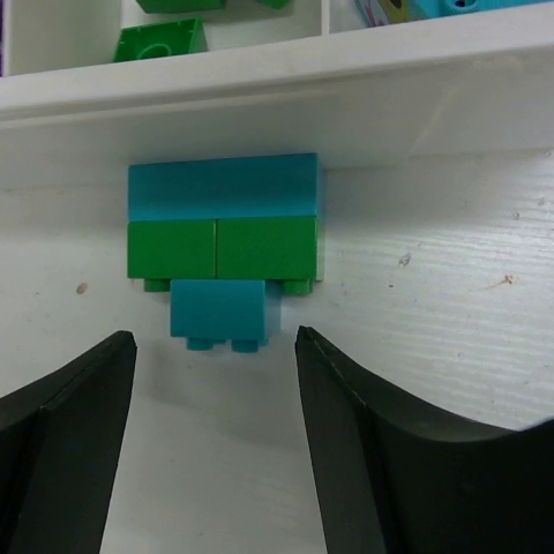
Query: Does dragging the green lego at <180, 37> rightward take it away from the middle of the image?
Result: no
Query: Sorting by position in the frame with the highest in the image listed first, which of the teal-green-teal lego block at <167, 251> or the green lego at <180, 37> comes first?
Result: the green lego
